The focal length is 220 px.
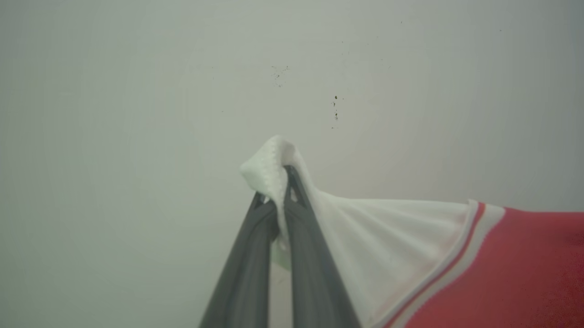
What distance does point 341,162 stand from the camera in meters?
0.538

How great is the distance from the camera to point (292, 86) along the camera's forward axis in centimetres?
52.6

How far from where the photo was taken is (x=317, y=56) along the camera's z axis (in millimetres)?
530

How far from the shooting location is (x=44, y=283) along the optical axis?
32.3cm

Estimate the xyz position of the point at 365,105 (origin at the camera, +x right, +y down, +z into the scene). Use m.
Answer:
(0.181, -0.123, 0.541)

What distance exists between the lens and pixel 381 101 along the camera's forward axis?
54.5cm

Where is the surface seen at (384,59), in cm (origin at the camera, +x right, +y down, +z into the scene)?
(22.8, -23.3, 54.0)

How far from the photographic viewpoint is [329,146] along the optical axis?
1.748 ft

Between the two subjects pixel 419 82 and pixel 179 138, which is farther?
pixel 419 82

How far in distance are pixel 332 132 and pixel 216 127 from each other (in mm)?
267

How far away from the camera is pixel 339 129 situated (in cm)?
53.6

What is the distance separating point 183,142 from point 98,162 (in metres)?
0.173

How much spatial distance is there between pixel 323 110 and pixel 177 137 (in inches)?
13.08

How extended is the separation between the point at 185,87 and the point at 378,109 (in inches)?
17.66

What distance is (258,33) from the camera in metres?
0.528

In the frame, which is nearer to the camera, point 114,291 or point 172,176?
point 114,291

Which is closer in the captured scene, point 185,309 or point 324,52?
point 185,309
